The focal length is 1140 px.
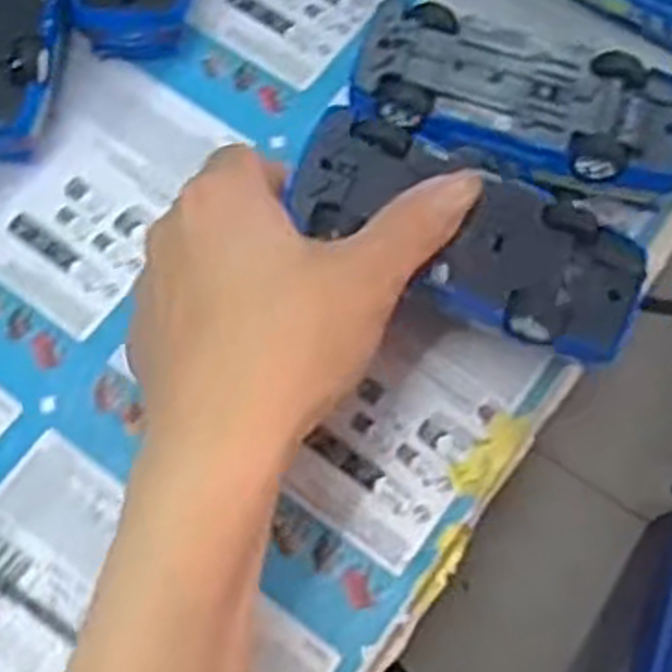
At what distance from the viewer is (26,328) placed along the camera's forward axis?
1.417 feet

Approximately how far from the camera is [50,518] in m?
0.41

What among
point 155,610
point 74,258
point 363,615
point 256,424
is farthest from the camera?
point 74,258

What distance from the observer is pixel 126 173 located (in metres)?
0.46

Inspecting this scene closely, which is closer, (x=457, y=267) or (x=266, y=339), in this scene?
(x=266, y=339)

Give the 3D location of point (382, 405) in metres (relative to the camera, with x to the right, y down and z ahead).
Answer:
(0.017, 0.025, 0.422)

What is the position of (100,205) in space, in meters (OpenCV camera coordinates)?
(-0.095, -0.053, 0.453)

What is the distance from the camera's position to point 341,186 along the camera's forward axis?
1.318ft

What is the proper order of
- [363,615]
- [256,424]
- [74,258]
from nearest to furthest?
[256,424] → [363,615] → [74,258]

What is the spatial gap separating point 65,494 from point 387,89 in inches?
7.56

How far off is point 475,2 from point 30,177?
208 millimetres

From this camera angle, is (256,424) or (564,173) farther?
(564,173)

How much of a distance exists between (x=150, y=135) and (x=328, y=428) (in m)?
0.15

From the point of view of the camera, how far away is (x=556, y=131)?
0.42m

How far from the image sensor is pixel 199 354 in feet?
1.08

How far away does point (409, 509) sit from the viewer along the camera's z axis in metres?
0.41

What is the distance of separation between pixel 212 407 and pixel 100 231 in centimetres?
15.2

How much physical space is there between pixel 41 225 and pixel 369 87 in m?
0.14

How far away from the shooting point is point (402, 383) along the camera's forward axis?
427 millimetres

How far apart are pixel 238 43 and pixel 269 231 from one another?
158 millimetres

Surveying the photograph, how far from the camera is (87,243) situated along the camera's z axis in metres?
0.45

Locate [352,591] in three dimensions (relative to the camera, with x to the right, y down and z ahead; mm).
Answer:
(5, 87, 400)

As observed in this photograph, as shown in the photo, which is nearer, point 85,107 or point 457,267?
point 457,267
